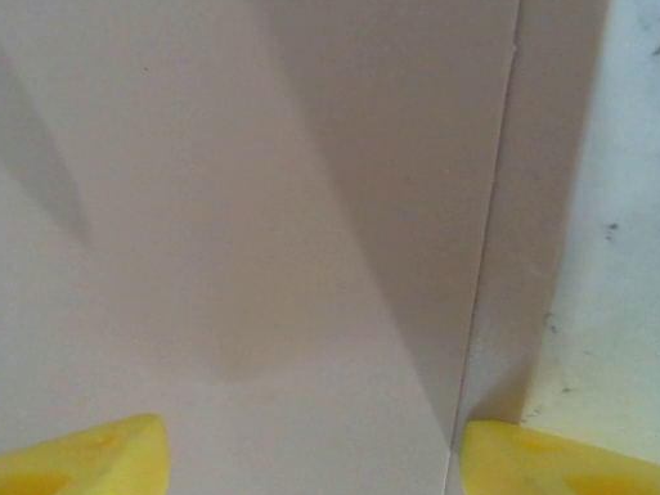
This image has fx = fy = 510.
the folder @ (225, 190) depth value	8.4 centimeters
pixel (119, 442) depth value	7.8 centimeters
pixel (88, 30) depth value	7.8 centimeters
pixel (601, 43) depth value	6.1 centimeters
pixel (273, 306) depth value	9.1 centimeters
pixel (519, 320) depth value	7.8 centimeters
